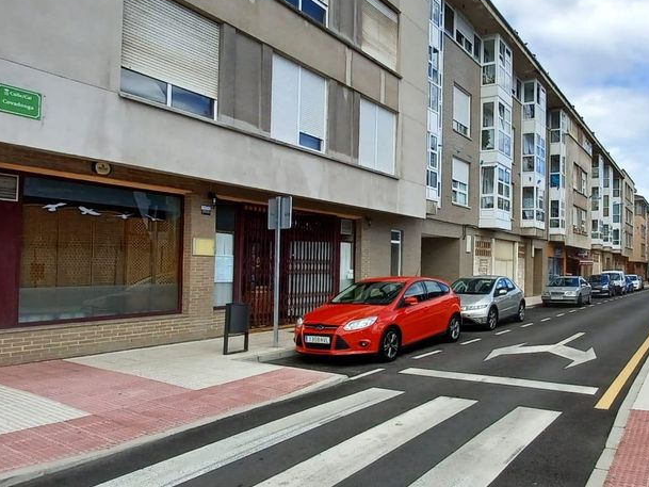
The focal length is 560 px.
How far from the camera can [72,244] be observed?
10412mm

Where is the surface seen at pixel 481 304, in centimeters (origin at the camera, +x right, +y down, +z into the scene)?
(438, 168, 1487)

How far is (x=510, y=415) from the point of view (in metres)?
6.12

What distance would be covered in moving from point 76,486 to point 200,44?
8865 mm

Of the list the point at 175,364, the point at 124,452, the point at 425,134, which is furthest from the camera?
the point at 425,134

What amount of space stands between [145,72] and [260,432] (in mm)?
7214

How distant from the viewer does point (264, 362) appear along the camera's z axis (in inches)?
395

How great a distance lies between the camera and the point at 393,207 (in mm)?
16501

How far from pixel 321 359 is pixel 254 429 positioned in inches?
174

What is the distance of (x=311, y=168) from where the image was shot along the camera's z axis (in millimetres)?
13644

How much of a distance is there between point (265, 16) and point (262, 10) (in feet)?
0.46

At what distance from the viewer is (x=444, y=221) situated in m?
22.8

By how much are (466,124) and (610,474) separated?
2316 cm

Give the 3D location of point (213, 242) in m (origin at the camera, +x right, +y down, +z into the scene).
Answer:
(-2.21, -0.03, 12.39)

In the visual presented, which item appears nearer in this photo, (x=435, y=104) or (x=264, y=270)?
(x=264, y=270)

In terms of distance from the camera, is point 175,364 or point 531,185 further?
point 531,185

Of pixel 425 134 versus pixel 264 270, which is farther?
pixel 425 134

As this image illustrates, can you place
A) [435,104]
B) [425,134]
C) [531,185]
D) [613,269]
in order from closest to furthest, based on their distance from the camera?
1. [425,134]
2. [435,104]
3. [531,185]
4. [613,269]

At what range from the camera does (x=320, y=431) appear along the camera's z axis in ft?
19.3

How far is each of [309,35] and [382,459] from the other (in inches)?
442

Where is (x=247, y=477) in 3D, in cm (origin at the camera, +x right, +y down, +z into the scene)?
(-57, 189, 469)

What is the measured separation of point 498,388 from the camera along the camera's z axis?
746 centimetres

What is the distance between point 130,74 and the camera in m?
10.4
